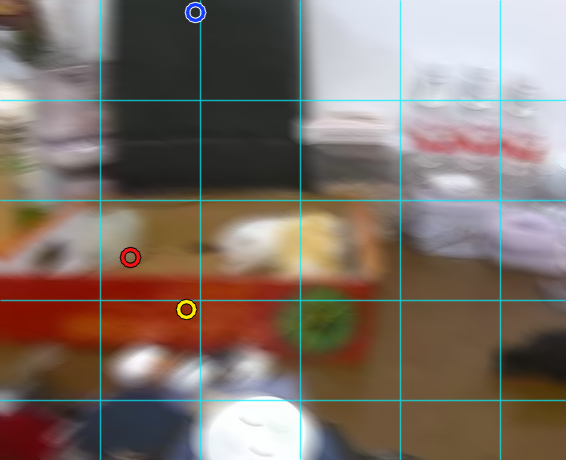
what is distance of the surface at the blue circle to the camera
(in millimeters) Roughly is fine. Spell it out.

Five hundred forty-eight millimetres.

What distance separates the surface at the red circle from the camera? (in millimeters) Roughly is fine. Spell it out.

Five hundred thirty-three millimetres.

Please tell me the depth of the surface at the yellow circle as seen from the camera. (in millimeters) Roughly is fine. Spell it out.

Three hundred forty-four millimetres.

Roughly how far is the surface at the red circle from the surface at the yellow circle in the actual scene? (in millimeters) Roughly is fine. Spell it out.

Two hundred fifteen millimetres.

